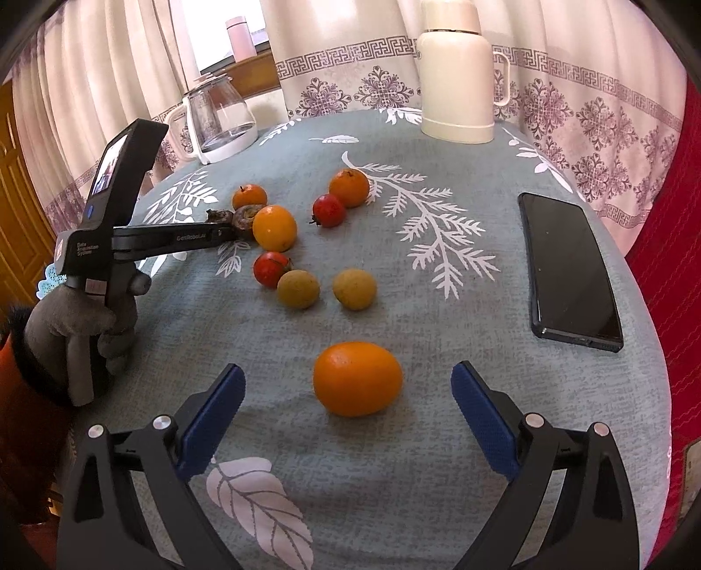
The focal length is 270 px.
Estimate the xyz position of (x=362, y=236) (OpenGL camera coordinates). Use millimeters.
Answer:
(12, 43, -218)

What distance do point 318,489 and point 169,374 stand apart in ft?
0.431

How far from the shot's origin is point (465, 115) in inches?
12.16

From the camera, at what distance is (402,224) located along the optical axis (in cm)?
22.0

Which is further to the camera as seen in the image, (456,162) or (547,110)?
(547,110)

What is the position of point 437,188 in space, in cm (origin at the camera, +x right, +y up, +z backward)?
(9.2, 10.3, -25.3)

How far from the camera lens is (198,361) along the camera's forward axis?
6.28 inches

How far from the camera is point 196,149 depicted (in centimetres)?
46.7

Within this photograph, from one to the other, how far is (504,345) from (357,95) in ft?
2.129

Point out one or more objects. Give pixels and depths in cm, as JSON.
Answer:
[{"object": "orange", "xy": [357, 379], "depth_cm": 11.0}]

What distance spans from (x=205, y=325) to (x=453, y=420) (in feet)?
0.577

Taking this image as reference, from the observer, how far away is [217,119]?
0.455 m

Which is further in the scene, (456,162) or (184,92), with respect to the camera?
(184,92)

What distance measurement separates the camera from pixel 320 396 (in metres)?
0.116

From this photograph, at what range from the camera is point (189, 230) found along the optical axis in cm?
17.0

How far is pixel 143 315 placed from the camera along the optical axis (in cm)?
20.3

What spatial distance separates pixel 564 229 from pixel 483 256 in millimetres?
92

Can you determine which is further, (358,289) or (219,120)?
(219,120)
